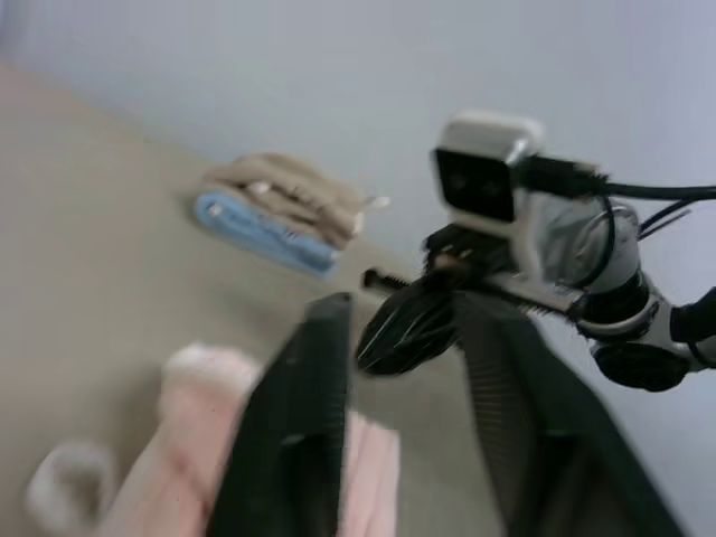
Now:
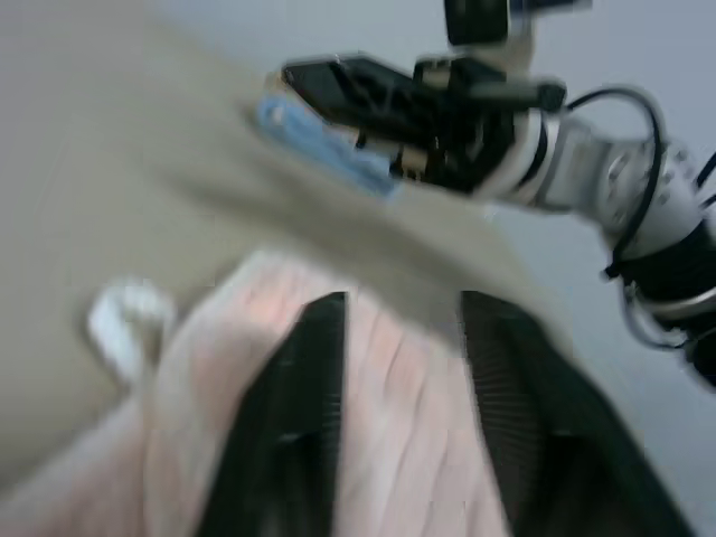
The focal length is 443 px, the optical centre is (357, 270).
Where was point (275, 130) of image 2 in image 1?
[212, 221]
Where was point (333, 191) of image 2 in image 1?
[272, 276]
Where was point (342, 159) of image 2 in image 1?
[279, 243]
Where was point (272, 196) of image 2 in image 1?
[211, 297]
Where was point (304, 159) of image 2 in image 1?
[242, 245]
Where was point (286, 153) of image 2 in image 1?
[224, 242]
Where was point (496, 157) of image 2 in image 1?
moved
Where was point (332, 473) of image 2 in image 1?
on the gripper
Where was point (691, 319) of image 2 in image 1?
moved
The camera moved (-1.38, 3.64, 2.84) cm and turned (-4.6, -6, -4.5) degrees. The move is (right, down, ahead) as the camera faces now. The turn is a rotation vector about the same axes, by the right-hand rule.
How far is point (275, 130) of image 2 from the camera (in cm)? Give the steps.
In image 1: (212, 221)
Lens distortion: small
Without the rotation = (212, 221) rotated by (4.6, 6, 4.5) degrees = (266, 177)
Disparity in y = 177 − 130 = 47 px
Pixels from centre = 177 − 270 = -93 px
Depth = (focal length × move down − pixels from centre × move ahead) ÷ disparity = (443 × 3.64 − (-93) × 2.84) ÷ 47 = (1612.52 − (-264.12)) ÷ 47 = 1876.64 ÷ 47 = 39.9 cm
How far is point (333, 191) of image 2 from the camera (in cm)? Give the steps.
In image 1: (272, 276)
Lens distortion: small
Without the rotation = (272, 276) rotated by (4.6, 6, 4.5) degrees = (320, 236)
Disparity in y = 236 − 191 = 45 px
Pixels from centre = 236 − 270 = -34 px
Depth = (focal length × move down − pixels from centre × move ahead) ÷ disparity = (443 × 3.64 − (-34) × 2.84) ÷ 45 = (1612.52 − (-96.56)) ÷ 45 = 1709.08 ÷ 45 = 38.0 cm
